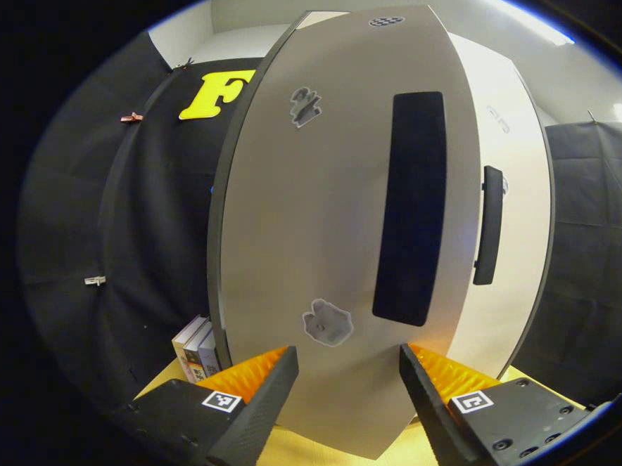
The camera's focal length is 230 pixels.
The point at (207, 117) is how far from the point at (300, 157)? Give it in cm. Roughly is fine. Just the number.

82

Which is closer: the point at (198, 343), the point at (271, 369)?

point at (271, 369)

Give the depth of the point at (300, 185) relative to the camera. Give it in cm. Roughly is fine. Just the number.

16

How distant is the point at (300, 185) from the point at (198, 343)? Give it in cm. Roughly is fine. Just the number.

42

What's the depth of the point at (286, 152) in this frame? Give it in cm. Roughly is fine. Just the number.

17

the point at (300, 157) vs the point at (207, 117), which is further away

point at (207, 117)

Distance of the point at (290, 257) from the lens? Give it in cm. Roughly is fine. Just the number.

17

How far apart are the point at (286, 152) and the point at (271, 369) in real space, point to point? Give it in cm. Roughly is fine. Just the number.

17

